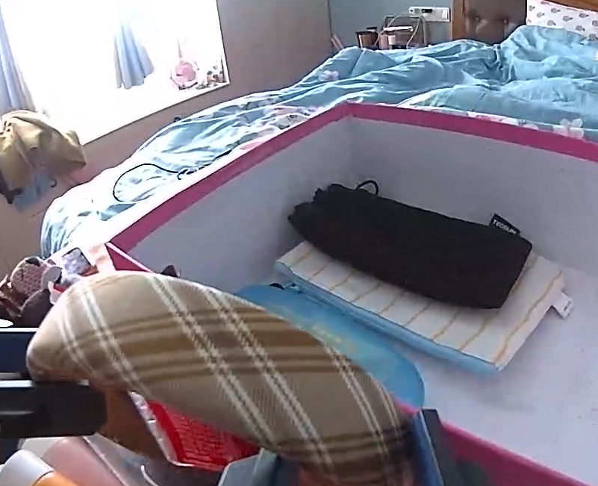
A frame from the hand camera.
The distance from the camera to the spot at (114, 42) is 216.5 centimetres.
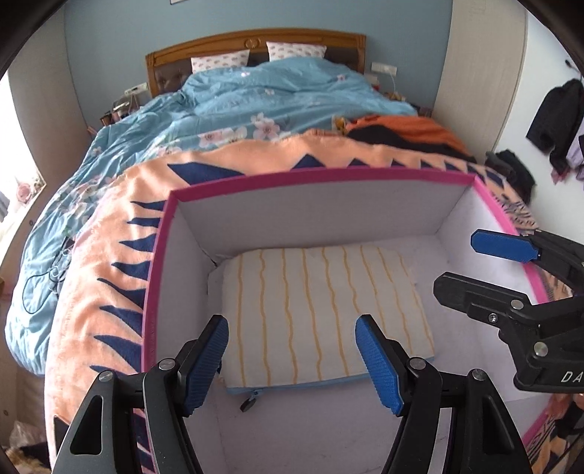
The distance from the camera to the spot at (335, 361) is 16.2 centimetres.
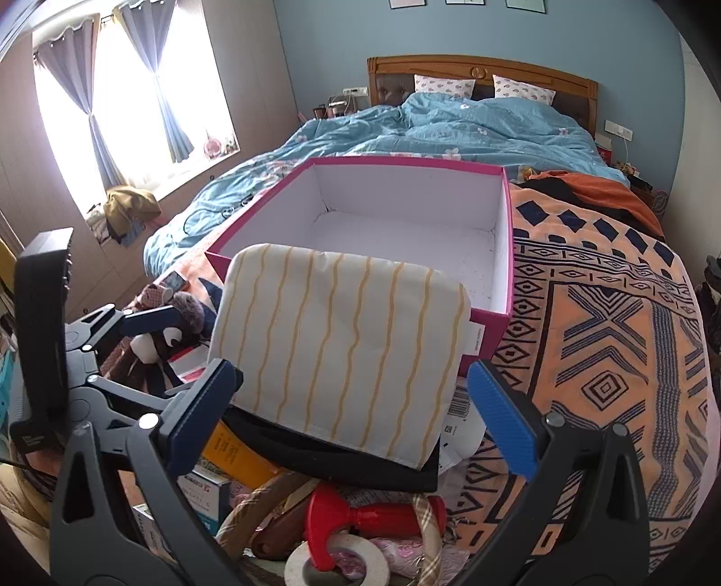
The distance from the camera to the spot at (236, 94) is 185.2 centimetres.
